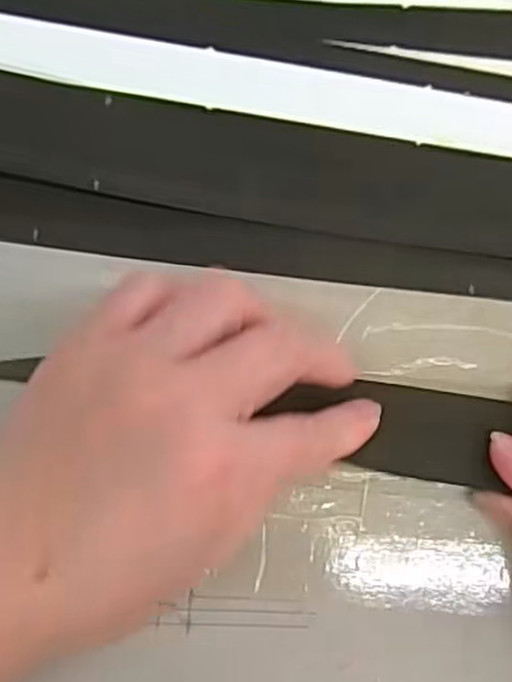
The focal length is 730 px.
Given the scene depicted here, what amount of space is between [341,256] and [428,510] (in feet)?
0.339

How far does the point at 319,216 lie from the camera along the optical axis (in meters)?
0.289

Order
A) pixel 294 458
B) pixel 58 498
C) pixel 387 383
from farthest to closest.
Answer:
pixel 387 383
pixel 294 458
pixel 58 498

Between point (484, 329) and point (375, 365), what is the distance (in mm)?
46

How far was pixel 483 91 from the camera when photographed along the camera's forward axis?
0.281m

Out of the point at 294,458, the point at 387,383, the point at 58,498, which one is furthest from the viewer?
the point at 387,383

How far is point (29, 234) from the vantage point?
0.916 feet

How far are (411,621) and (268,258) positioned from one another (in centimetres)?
14.8

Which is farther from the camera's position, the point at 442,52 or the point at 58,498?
the point at 442,52

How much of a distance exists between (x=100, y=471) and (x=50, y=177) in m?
0.129

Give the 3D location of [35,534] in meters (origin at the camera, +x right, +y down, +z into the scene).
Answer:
(-0.058, 0.053, 0.196)

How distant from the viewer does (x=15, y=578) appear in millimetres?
197

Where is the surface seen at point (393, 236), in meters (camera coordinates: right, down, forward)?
(0.055, -0.039, 0.291)

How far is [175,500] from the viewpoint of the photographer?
0.616 feet

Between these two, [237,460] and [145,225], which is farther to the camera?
[145,225]

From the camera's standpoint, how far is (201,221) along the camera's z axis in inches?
11.12

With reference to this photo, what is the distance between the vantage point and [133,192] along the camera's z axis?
0.923 ft

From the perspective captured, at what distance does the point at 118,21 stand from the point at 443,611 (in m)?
0.238

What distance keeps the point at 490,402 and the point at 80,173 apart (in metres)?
0.174

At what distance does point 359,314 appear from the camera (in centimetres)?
28.2

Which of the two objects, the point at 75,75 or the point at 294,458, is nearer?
the point at 294,458

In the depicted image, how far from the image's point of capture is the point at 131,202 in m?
0.281

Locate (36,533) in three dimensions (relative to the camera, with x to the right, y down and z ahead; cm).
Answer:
(-5.8, 5.2, 19.6)
